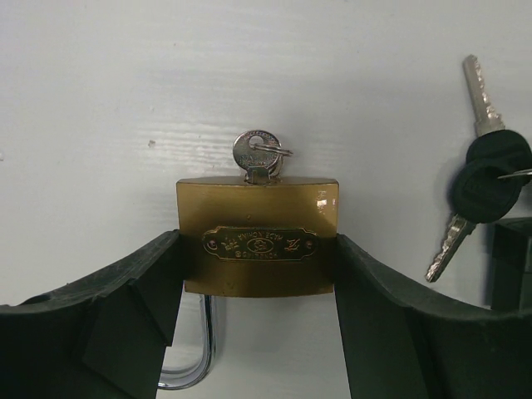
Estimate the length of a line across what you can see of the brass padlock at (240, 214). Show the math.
Real span ≈ 6.5 cm
Edge pixels: (179, 214), (337, 214)
Span in the image = 337 - 179 = 158 px
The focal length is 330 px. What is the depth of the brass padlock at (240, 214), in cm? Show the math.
Distance = focal length × real span / span in the image = 330 × 6.5 / 158 = 13.6 cm
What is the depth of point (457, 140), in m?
0.15
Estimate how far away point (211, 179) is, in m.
0.14
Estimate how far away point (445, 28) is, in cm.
14.4
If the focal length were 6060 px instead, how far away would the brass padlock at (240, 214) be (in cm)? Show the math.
Distance = focal length × real span / span in the image = 6060 × 6.5 / 158 = 249.3 cm
